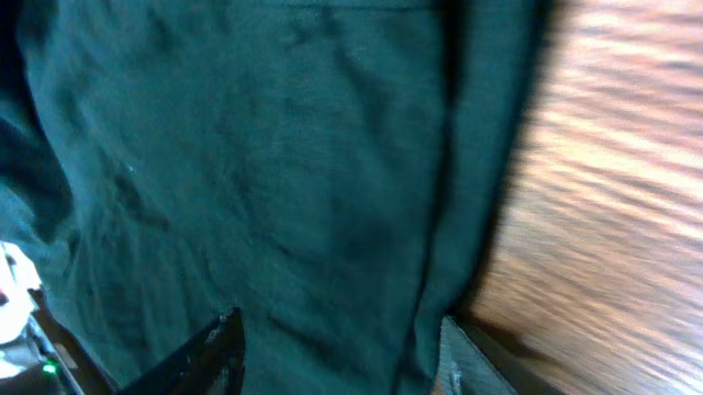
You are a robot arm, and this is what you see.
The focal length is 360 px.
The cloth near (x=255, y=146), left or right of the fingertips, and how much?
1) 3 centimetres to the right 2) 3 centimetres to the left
2
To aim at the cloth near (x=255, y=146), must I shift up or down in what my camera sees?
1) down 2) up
2
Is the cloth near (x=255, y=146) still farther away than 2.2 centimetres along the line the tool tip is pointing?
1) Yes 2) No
1
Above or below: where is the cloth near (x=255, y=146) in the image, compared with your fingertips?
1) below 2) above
2
